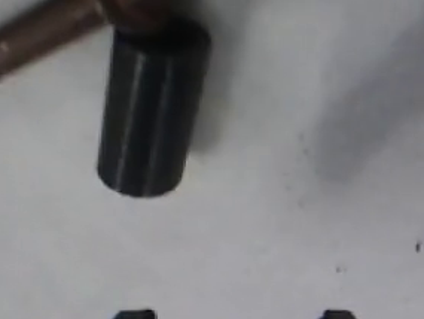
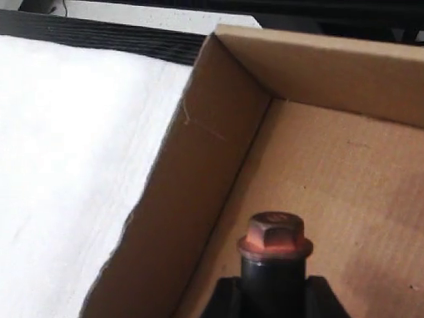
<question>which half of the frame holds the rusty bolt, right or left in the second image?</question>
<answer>right</answer>
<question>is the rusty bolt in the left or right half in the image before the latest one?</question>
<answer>left</answer>
